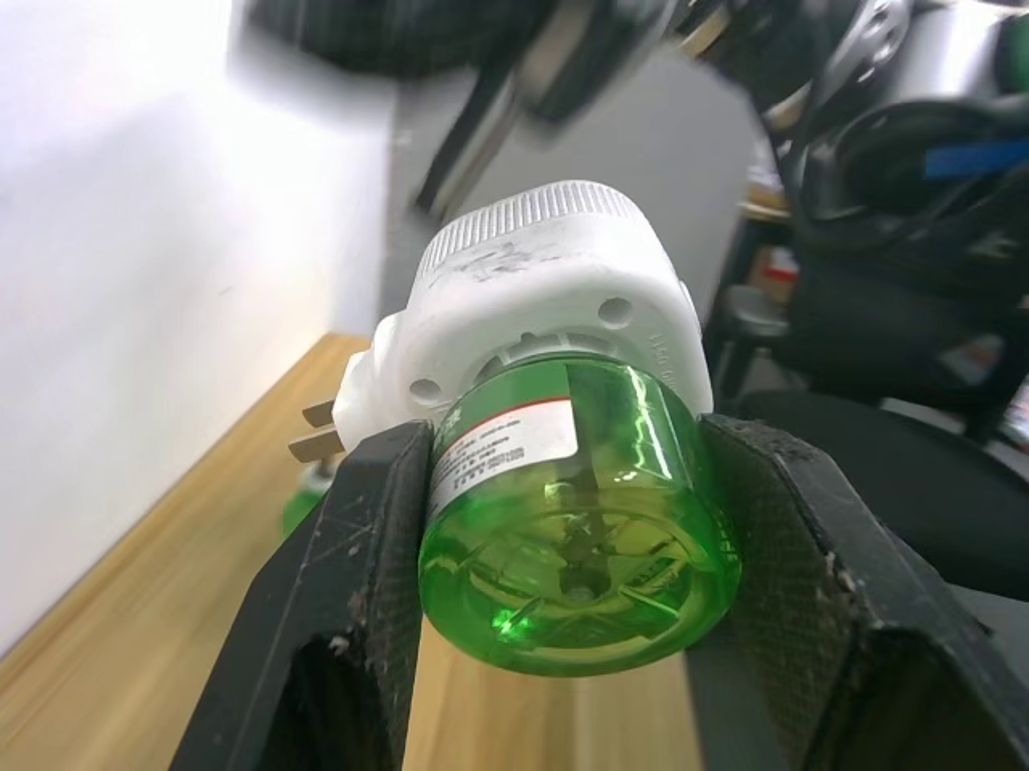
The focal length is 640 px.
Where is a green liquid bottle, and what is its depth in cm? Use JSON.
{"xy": [581, 554], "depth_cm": 7.8}
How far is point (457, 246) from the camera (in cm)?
11.1
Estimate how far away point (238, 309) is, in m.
0.42
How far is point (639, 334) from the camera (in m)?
0.10
